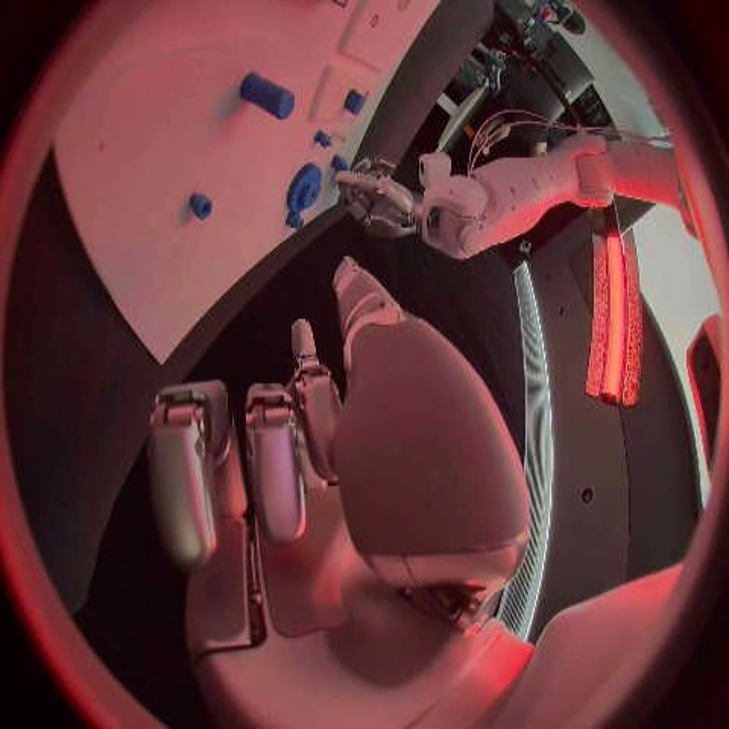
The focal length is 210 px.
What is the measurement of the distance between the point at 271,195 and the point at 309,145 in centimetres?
6.7

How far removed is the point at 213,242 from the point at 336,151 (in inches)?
8.23

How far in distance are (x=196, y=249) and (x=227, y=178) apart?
0.059 metres

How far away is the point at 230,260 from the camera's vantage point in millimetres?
202

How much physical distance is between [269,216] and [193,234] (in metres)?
0.114

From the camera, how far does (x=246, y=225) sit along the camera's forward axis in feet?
0.628

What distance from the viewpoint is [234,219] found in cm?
16.7

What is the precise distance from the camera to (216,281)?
200 mm

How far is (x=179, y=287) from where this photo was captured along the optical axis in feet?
0.479

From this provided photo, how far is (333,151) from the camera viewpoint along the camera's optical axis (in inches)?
9.24

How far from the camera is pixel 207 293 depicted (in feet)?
0.640

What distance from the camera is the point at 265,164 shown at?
152 millimetres

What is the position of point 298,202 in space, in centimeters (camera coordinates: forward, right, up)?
(23.5, -8.2, 17.5)

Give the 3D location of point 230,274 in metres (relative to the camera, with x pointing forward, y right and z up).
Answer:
(0.217, -0.162, 0.091)

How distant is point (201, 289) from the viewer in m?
0.180

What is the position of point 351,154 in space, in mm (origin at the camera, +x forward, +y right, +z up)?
(283, -13, 293)

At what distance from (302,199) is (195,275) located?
15.7cm

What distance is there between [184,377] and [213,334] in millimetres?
70
